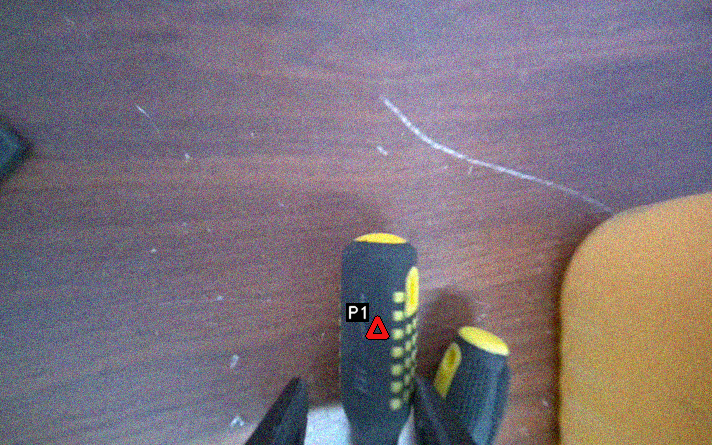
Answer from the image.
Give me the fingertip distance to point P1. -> 1.2 inches.
